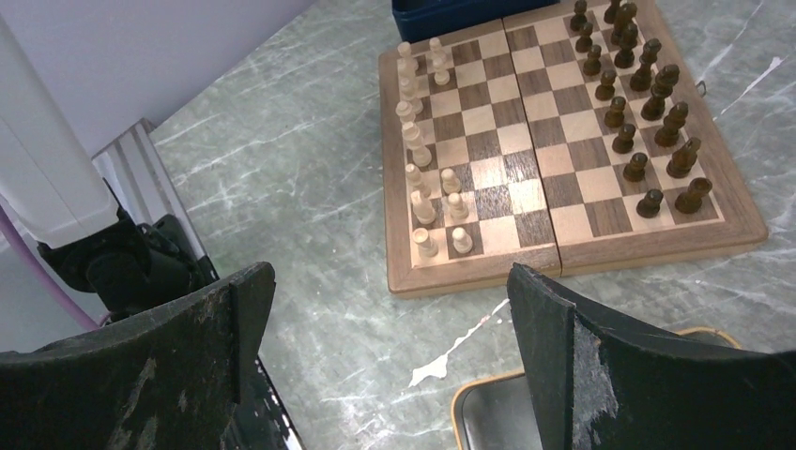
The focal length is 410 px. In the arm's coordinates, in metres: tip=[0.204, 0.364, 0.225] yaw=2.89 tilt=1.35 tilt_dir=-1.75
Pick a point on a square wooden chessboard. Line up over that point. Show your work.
Square wooden chessboard: at (515, 130)
Spot straight below the gripper: (469, 359)
Error right in the picture ≈ 0.060 m
Error up in the picture ≈ 0.199 m
Picture right, in the arm's axes = (cos(yaw), sin(yaw)) = (cos(2.89), sin(2.89)) = (-0.969, 0.249)
Picture up, in the arm's axes = (-sin(yaw), cos(yaw)) = (-0.249, -0.969)
Move = error right * picture right + error up * picture up = 0.060 * (-0.969, 0.249) + 0.199 * (-0.249, -0.969) = (-0.108, -0.178) m
Goal = tip + move = (0.204, 0.364) + (-0.108, -0.178) = (0.096, 0.186) m
Length of the move = sqrt((-0.108)^2 + (-0.178)^2) = 0.208 m
Lined up to begin with (within 0.02 m)? 0.208 >= 0.02, so no
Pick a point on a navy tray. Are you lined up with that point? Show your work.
Navy tray: at (426, 18)
Spot straight below the gripper: (469, 359)
Error right in the picture ≈ -0.016 m
Error up in the picture ≈ 0.351 m
Picture right, in the arm's axes = (cos(yaw), sin(yaw)) = (cos(2.89), sin(2.89)) = (-0.969, 0.249)
Picture up, in the arm's axes = (-sin(yaw), cos(yaw)) = (-0.249, -0.969)
Move = error right * picture right + error up * picture up = -0.016 * (-0.969, 0.249) + 0.351 * (-0.249, -0.969) = (-0.072, -0.344) m
Goal = tip + move = (0.204, 0.364) + (-0.072, -0.344) = (0.132, 0.020) m
Length of the move = sqrt((-0.072)^2 + (-0.344)^2) = 0.351 m
Lined up (within 0.02 m)? 0.351 >= 0.02, so no
